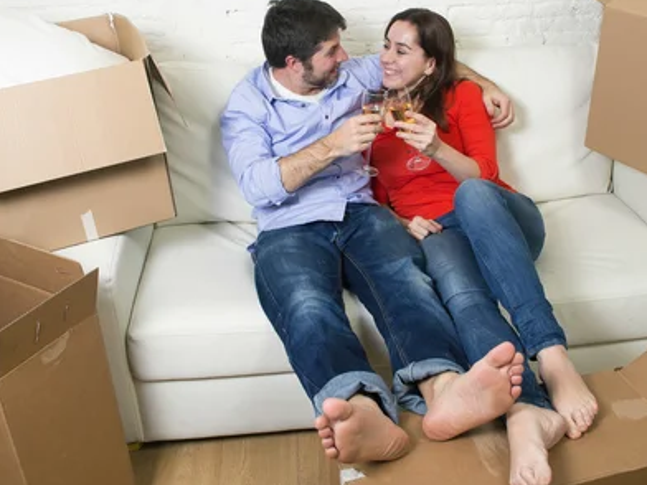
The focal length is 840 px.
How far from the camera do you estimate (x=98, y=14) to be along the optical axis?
7.63ft

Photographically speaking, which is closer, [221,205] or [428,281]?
[428,281]

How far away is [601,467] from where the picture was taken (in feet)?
4.63

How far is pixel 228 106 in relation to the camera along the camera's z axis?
2029mm

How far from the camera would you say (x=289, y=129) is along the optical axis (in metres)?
1.98

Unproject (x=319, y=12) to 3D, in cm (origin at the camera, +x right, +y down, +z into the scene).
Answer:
(-1, -52, 189)

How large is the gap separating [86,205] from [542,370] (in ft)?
3.33

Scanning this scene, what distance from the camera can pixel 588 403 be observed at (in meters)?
1.50

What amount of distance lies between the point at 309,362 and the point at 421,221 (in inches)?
20.2

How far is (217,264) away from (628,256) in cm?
100

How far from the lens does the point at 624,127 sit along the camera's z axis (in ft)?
6.76

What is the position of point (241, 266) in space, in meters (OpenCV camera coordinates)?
(-0.20, 0.06, 2.04)

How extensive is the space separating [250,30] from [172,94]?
19.8 inches

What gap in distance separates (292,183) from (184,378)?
50 cm

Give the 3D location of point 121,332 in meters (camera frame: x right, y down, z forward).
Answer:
(-0.43, 0.19, 1.84)

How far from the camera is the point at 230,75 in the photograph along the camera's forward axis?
2.17m

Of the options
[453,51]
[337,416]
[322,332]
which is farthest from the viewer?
[453,51]

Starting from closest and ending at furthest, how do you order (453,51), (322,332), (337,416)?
(337,416), (322,332), (453,51)

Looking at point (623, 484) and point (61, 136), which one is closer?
point (623, 484)

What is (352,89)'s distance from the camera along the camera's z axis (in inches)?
79.1

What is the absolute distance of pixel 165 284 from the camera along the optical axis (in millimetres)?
1979

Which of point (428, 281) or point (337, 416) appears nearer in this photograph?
point (337, 416)

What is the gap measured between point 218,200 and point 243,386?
53 centimetres
